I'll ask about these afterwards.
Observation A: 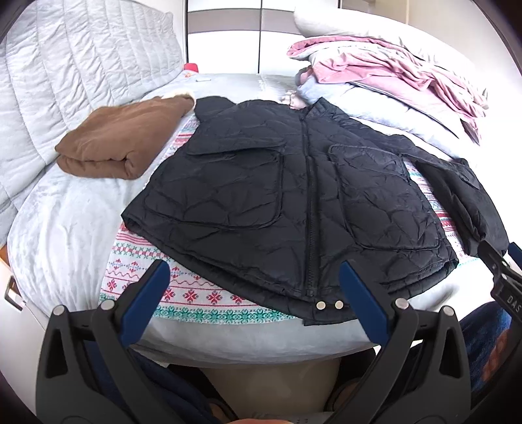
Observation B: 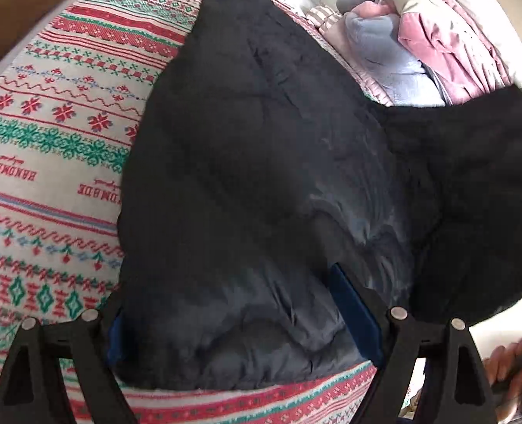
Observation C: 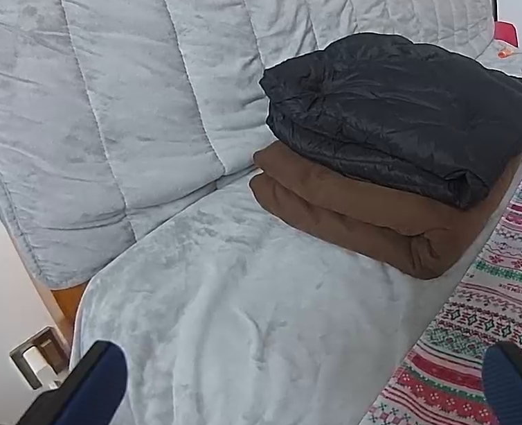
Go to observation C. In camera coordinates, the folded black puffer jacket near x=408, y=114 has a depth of 16.5 inches.
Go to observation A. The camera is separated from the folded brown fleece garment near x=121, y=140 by 13.3 inches.
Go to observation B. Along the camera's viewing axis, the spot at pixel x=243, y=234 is 4.2 inches out.
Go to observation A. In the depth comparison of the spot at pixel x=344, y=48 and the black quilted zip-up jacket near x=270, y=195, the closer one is the black quilted zip-up jacket near x=270, y=195.
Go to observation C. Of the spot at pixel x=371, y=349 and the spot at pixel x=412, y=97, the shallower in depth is the spot at pixel x=371, y=349.
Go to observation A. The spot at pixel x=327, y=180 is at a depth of 13.0 inches.
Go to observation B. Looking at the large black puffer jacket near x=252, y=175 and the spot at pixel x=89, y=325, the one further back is the large black puffer jacket near x=252, y=175.
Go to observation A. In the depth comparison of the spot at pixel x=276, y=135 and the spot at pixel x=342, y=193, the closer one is the spot at pixel x=342, y=193.
